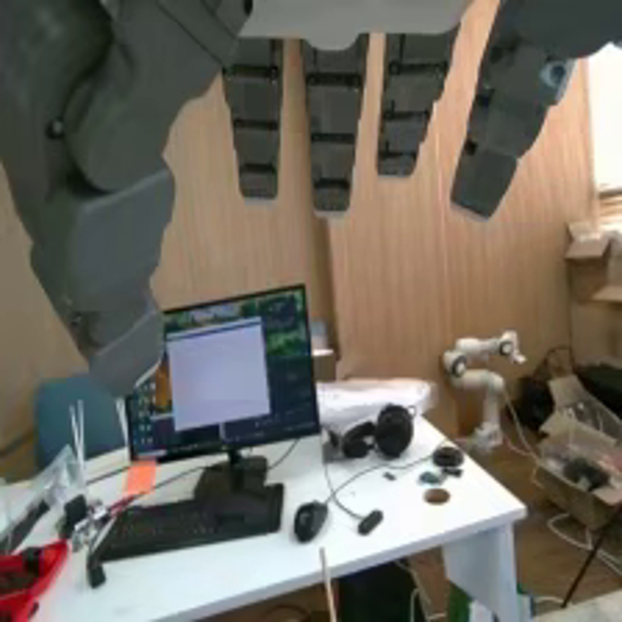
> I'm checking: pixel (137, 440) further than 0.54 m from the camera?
yes
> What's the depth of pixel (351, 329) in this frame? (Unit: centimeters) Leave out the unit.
266.3
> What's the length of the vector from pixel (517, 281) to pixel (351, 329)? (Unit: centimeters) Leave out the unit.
141.5
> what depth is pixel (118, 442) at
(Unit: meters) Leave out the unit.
2.398
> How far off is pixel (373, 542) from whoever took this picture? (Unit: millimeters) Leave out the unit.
787
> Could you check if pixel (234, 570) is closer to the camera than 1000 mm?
yes
